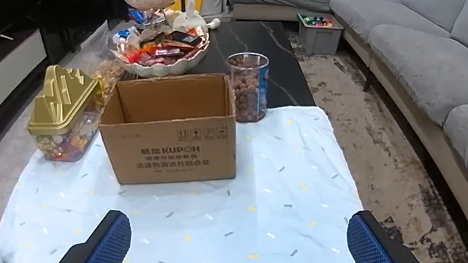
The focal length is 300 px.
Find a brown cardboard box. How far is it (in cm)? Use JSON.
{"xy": [168, 129], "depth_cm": 47.3}
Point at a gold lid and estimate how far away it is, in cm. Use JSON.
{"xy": [70, 88], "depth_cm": 59.2}
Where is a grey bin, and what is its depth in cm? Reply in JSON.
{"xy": [319, 40], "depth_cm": 187.6}
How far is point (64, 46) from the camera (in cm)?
203.1
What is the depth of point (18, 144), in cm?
125.5
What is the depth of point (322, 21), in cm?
193.2
